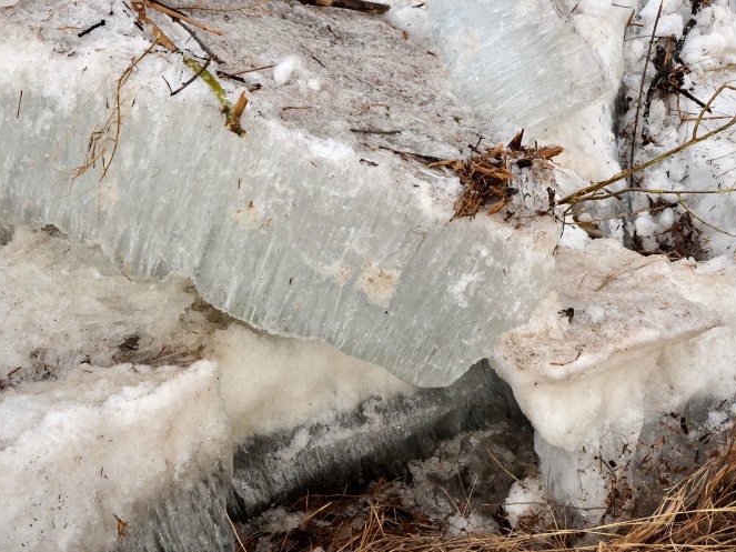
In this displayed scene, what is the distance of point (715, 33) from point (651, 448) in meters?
2.07

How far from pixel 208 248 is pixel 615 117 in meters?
2.23

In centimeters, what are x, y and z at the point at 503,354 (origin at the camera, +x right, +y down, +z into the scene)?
(41, 24, 217)

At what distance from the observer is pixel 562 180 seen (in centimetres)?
282

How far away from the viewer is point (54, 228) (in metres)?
2.44

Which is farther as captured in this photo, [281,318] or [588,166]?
[588,166]

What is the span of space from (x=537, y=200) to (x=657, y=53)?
1.80m

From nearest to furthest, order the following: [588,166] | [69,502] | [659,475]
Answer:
[69,502] < [659,475] < [588,166]

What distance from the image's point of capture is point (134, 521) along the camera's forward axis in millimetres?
2021

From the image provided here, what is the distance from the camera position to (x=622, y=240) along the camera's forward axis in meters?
3.02

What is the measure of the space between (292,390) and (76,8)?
136cm

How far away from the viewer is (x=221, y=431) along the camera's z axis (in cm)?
219

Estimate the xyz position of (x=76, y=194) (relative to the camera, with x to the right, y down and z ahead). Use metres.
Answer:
(-0.81, -0.23, 2.02)

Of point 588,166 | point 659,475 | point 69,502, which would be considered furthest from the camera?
point 588,166

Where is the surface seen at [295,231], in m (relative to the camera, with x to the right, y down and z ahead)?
(-0.20, -0.12, 1.99)

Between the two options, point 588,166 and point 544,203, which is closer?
point 544,203

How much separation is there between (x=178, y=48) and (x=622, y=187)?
198 cm

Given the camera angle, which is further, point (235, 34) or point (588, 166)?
point (588, 166)

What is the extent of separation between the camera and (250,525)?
2.45 m

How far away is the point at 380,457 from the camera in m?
2.60

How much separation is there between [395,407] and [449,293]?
0.68 m

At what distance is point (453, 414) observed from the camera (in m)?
2.68

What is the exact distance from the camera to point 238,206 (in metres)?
1.98
